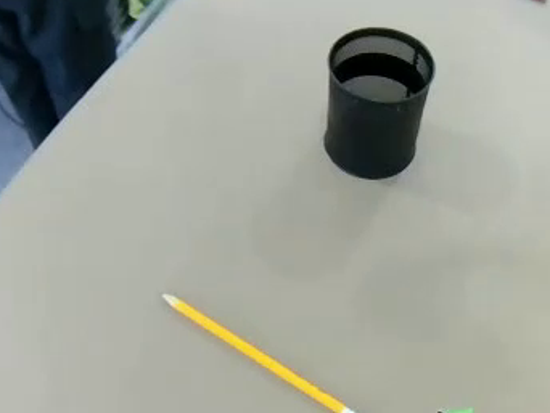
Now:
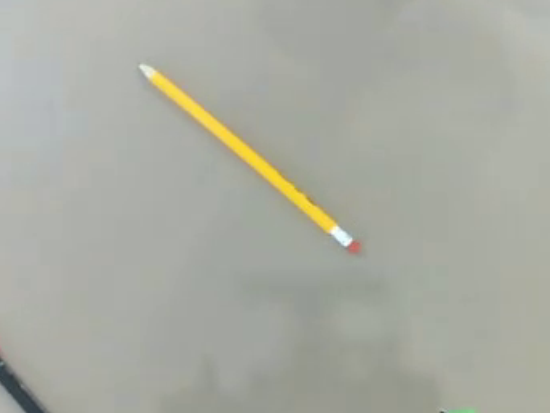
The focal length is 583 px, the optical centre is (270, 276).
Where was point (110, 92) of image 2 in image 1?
[138, 317]
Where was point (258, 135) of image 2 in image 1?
[268, 344]
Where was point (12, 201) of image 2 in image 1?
out of view
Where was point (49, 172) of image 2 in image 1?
[90, 387]
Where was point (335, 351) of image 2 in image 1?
out of view
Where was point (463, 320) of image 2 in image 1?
out of view
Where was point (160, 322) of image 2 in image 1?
out of view
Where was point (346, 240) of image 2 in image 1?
out of view
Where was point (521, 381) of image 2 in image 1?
out of view
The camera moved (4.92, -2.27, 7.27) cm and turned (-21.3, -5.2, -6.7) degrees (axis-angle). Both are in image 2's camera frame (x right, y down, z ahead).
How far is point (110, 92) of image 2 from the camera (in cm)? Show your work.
In image 1: (138, 317)
Lens distortion: too large to triangulate
Depth ~ 36.4 cm
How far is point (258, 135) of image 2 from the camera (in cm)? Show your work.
In image 1: (268, 344)
Lens distortion: small
Corrected for the turn = (268, 344) rotated by (21.3, 5.2, 6.7) degrees = (327, 126)
Shift in x = 327 - 258 = 69 px
Pixels from centre = 327 - 270 = 57 px
Depth = (focal length * move right - pixels from centre * move ahead) / shift = (583 * 4.92 - 57 * 7.27) / 69 = (2868.36 - 414.39) / 69 = 2453.97 / 69 = 35.6 cm
